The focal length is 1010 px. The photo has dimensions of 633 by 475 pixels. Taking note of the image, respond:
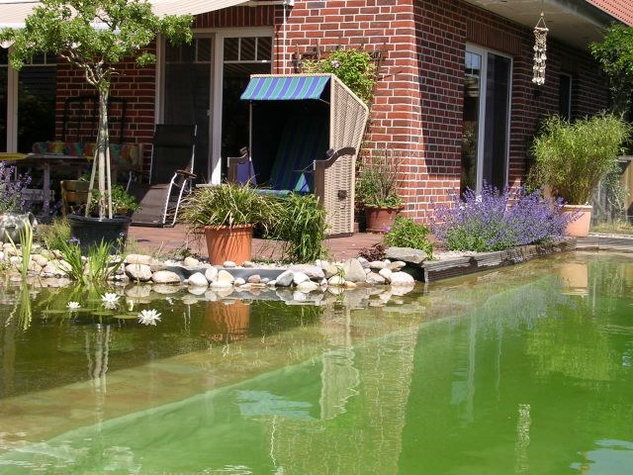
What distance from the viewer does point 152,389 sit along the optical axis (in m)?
4.87

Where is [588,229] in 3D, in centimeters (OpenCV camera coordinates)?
(365, -11, 1352)

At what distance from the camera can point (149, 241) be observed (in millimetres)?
10062

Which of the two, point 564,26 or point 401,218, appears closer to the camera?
point 401,218

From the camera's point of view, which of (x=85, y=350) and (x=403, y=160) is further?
(x=403, y=160)

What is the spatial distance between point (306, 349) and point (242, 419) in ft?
5.10

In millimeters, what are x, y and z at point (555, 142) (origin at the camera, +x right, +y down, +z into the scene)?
(3199, -1265, 13500)

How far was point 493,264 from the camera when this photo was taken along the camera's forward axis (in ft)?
33.9

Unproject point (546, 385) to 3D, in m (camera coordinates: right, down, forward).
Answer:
(1.18, 0.76, 5.19)

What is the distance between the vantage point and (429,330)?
6.66 metres

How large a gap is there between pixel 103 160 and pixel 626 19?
9.97 metres

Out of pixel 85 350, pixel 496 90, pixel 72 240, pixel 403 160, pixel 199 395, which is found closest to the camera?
pixel 199 395

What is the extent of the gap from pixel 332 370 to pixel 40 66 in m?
10.1

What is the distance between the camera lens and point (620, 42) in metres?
14.5

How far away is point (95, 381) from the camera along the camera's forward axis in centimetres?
497

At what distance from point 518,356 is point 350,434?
199cm

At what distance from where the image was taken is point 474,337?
21.1 feet

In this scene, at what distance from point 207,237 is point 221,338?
2.54 meters

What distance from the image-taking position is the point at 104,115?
29.2 ft

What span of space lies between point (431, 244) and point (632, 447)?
5.41 meters

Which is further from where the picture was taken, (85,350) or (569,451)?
(85,350)

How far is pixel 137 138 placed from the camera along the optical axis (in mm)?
13484

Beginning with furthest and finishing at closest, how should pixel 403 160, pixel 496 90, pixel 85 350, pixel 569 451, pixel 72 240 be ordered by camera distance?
pixel 496 90, pixel 403 160, pixel 72 240, pixel 85 350, pixel 569 451
